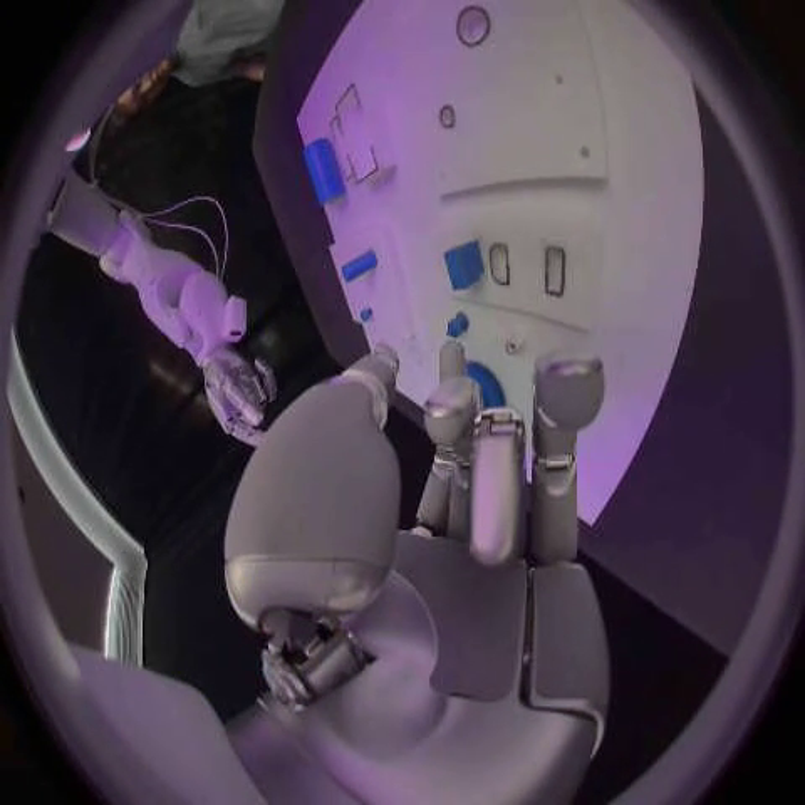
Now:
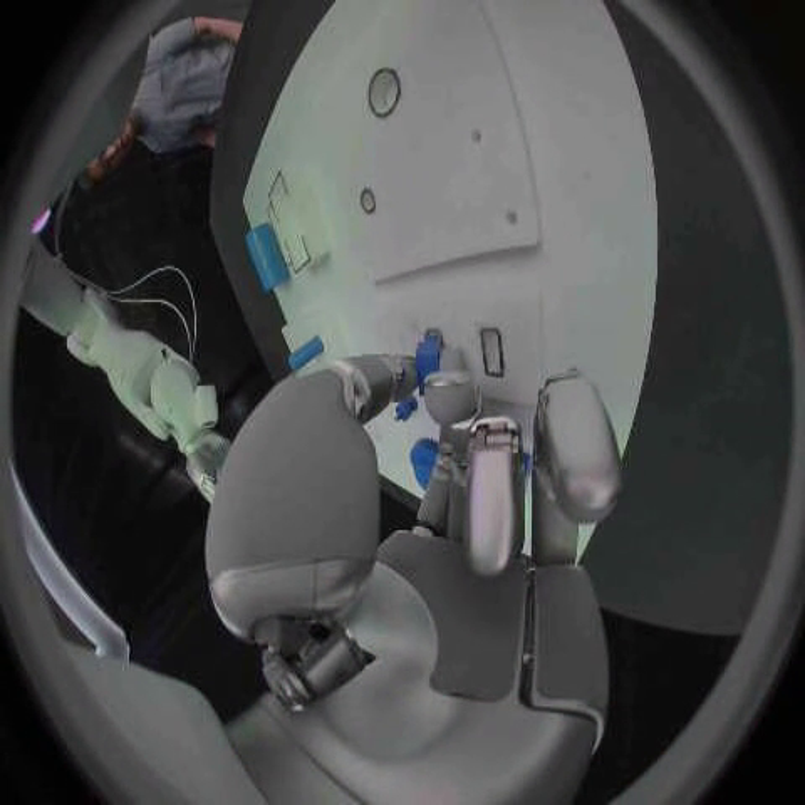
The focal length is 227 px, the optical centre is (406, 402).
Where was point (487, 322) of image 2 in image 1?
[553, 241]
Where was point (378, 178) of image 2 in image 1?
[459, 96]
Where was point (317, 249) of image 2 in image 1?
[384, 161]
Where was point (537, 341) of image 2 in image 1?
[597, 266]
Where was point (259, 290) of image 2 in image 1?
[308, 207]
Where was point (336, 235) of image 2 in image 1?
[405, 149]
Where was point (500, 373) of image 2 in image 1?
[560, 292]
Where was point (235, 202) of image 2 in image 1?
[287, 121]
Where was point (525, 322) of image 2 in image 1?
[588, 247]
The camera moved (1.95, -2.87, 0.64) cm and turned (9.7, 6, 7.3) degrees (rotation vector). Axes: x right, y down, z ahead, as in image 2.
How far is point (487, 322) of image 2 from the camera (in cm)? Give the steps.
In image 1: (553, 241)
Lens distortion: too large to triangulate
Depth by eye: about 11.1 cm
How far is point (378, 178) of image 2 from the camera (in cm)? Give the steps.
In image 1: (459, 96)
Lens distortion: too large to triangulate
Depth by eye: about 10.3 cm
